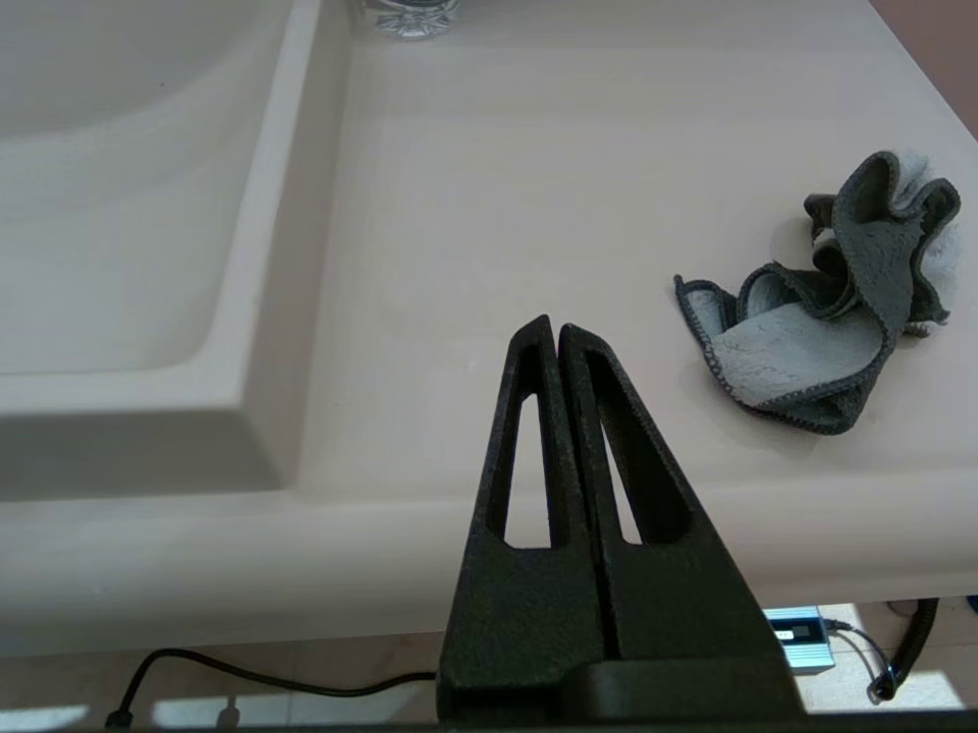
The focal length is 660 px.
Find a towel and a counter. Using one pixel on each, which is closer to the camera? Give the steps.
Towel: pixel (827, 304), depth ≈ 26.6 cm
Counter: pixel (574, 154), depth ≈ 37.2 cm
Compare the depths: 26.6 < 37.2
Closer to the camera: towel
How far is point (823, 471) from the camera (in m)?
0.27
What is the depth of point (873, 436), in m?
0.28
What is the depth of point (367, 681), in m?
0.83
